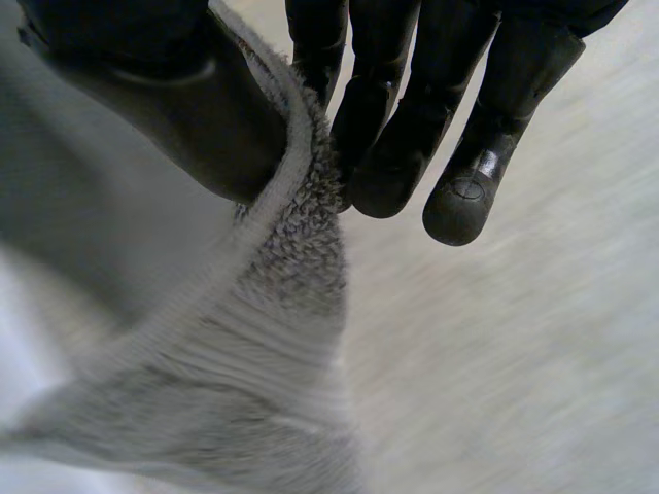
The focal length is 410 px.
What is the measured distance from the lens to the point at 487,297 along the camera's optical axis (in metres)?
0.57

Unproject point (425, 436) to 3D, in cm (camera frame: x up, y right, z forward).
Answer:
(-26.0, 13.4, 54.3)

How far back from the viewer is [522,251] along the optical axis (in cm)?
57.8

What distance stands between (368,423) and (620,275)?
410mm

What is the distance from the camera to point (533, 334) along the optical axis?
555 mm

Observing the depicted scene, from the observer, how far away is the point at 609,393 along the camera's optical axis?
53.4cm

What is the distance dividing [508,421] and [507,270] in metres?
0.20

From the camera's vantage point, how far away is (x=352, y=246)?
599mm

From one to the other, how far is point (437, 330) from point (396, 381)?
89 millimetres

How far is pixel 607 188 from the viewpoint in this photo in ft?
1.93

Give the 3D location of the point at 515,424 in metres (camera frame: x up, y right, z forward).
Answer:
(-0.241, 0.252, 0.536)

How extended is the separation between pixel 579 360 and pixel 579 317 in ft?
0.19

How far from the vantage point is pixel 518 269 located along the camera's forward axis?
0.57m

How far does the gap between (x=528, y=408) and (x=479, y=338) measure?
10.9 cm

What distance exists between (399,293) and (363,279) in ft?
0.18

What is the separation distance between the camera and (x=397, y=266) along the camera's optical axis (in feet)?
1.93

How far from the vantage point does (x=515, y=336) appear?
0.56m

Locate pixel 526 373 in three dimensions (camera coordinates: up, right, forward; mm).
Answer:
(-176, 272, 547)
